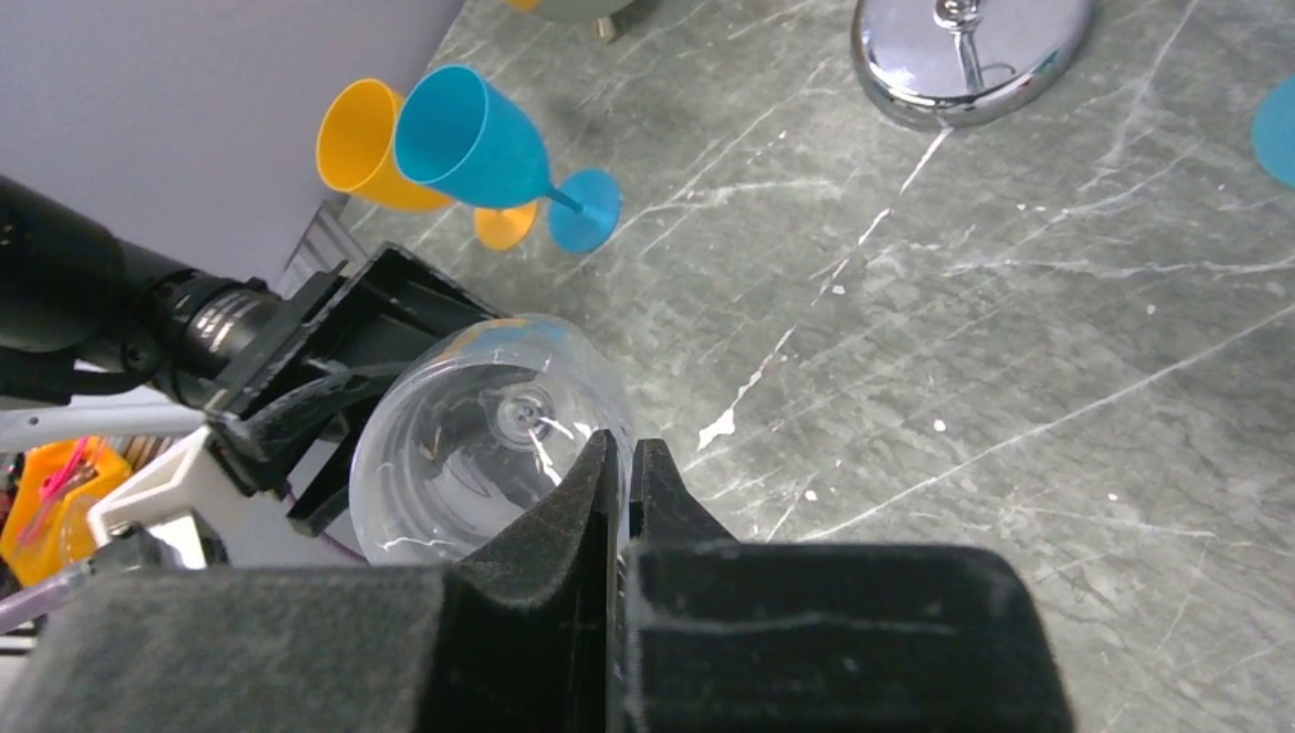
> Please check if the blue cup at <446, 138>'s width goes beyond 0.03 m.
Yep
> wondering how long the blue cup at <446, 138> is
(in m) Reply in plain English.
Estimated 0.106 m.
